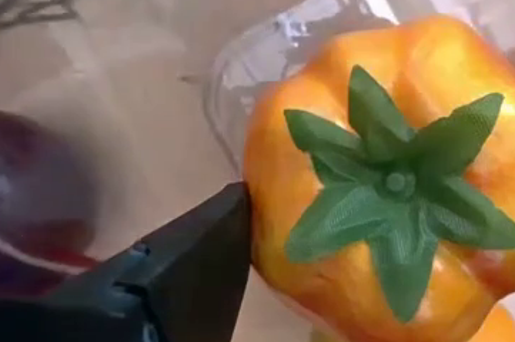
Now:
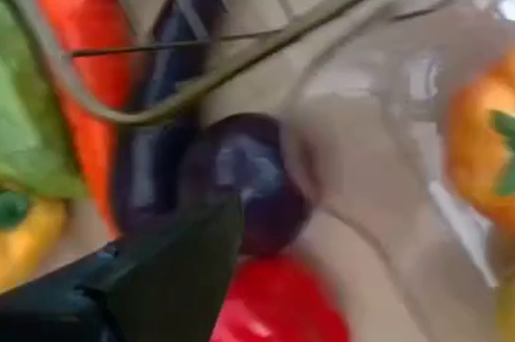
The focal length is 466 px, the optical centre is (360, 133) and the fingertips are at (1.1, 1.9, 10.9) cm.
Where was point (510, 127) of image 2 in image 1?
[321, 136]
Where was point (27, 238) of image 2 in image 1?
out of view
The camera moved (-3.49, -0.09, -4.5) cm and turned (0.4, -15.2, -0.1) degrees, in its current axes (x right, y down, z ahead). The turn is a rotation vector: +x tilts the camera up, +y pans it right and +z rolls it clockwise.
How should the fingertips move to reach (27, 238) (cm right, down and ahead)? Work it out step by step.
Match in image 1: out of view, so can't triangulate
Depth ≈ 24.4 cm
Right of the camera ≈ -17.7 cm
Down from the camera ≈ 5.6 cm
From the fingertips = (right, down, depth) − fingertips = (-17.7, 5.6, 24.4) − (1.1, 1.9, 10.9) = (-18.8, 3.7, 13.5) cm
Is that point where the fingertips would close? no
